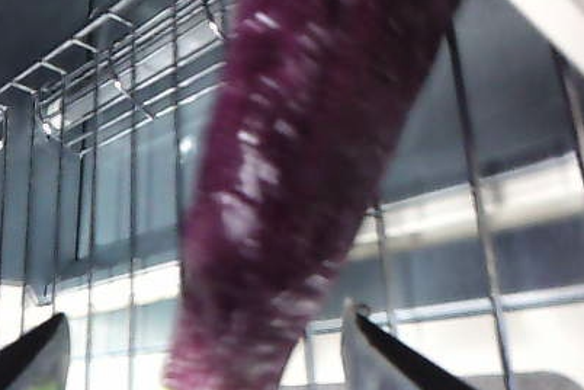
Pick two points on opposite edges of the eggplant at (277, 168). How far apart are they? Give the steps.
Actual size ≈ 4.0 cm
Endpoints: (205, 140), (372, 206)
Size in the image = √((372 − 205)² + (206 − 140)²) = 180 px
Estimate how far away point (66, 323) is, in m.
0.111
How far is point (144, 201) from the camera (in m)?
0.312
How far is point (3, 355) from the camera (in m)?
0.094
